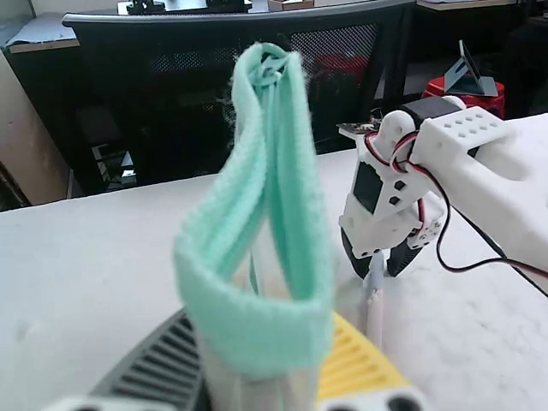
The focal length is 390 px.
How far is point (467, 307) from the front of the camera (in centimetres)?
33.0

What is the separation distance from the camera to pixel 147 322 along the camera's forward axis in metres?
0.335

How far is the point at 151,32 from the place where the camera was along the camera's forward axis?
455 mm

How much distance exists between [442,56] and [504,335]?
2.239 m

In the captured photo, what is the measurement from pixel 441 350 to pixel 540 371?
0.226 ft

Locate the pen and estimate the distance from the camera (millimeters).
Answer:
(372,304), 335 millimeters

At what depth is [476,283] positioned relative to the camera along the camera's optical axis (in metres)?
0.351

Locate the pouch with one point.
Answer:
(275, 223)

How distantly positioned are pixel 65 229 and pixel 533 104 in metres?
1.767

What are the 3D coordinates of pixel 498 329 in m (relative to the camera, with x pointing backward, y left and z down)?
(-0.312, -0.180, 0.100)

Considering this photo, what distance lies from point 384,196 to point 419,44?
82.74 inches

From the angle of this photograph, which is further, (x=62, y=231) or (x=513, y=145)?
(x=62, y=231)

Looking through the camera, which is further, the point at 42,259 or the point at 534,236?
the point at 42,259

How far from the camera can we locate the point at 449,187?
0.212 metres

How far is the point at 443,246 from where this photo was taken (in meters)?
0.392

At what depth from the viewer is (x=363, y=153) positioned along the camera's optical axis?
27.6 cm

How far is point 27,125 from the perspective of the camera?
42.39 inches

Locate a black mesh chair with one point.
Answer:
(171,77)

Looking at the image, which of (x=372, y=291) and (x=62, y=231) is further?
(x=62, y=231)

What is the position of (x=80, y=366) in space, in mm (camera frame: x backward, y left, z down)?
(-303, 151, 127)
